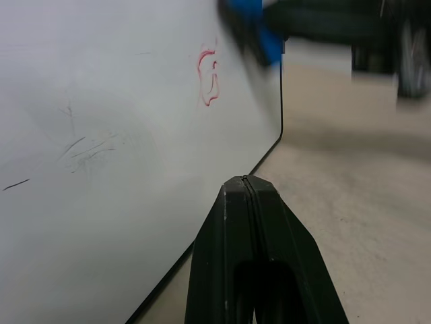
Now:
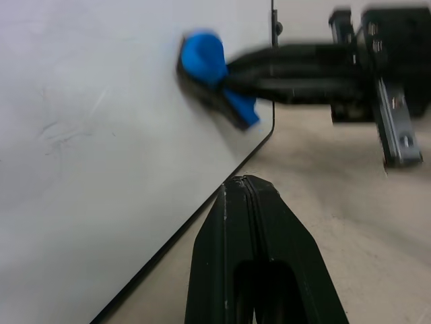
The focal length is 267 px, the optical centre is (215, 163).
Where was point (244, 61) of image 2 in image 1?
moved
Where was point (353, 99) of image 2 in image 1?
moved
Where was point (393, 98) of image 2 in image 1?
moved
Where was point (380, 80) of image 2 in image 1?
moved
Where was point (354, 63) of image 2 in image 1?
moved
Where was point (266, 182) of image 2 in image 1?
on the gripper
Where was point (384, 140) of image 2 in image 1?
moved
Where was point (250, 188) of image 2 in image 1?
on the gripper
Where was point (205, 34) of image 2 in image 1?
moved
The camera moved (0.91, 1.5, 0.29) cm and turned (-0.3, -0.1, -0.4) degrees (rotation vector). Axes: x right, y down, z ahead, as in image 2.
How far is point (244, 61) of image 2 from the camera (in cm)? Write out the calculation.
Match in image 1: it moved, so can't triangulate
Estimated depth ≈ 14.9 cm
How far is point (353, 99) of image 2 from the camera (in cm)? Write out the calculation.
Match in image 1: it moved, so can't triangulate
Estimated depth ≈ 14.9 cm
